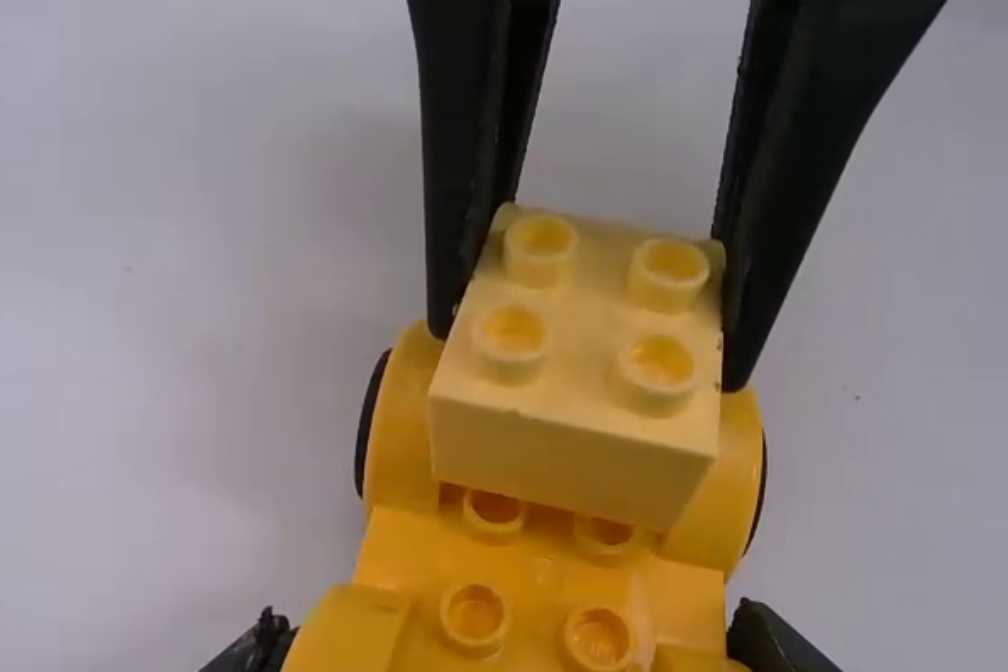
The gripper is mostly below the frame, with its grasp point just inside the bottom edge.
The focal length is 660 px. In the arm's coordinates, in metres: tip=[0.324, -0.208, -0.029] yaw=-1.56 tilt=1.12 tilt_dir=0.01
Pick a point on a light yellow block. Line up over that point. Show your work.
Light yellow block: pixel (583, 356)
Going straight down, the gripper lands at: (483, 652)
Error right in the image ≈ 0.012 m
Error up in the image ≈ 0.023 m
Image right, in the arm's axes = (cos(yaw), sin(yaw)) = (cos(-1.56), sin(-1.56)) = (0.011, -1.000)
Image up, in the arm's axes = (-sin(yaw), cos(yaw)) = (1.000, 0.011)
Move = error right · image right + error up · image up = 0.012 · (0.011, -1.000) + 0.023 · (1.000, 0.011) = (0.023, -0.012) m
Target = tip + move = (0.324, -0.208) + (0.023, -0.012) = (0.347, -0.220) m
Length of the move = √(0.023² + (-0.012)²) = 0.026 m
Already lined up (within 0.02 m)? 0.026 ≥ 0.02, so no
